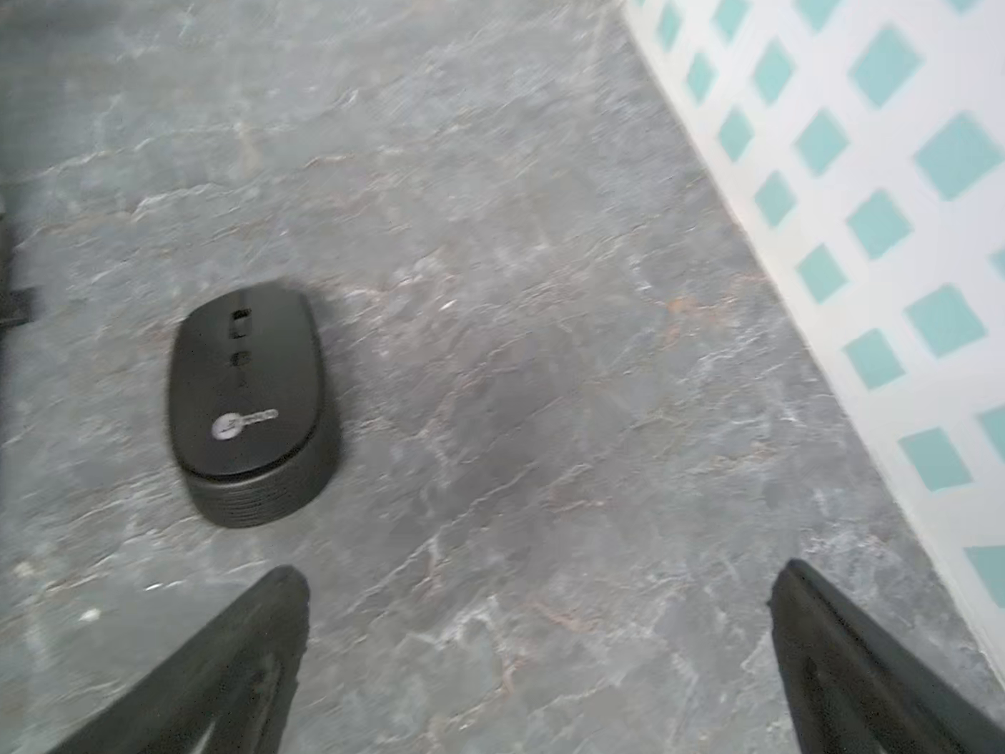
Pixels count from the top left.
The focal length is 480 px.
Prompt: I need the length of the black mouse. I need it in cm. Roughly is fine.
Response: Looks like 10 centimeters.

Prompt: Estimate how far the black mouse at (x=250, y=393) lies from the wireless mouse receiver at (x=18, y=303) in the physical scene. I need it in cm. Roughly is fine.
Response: Estimated: 12 centimeters.

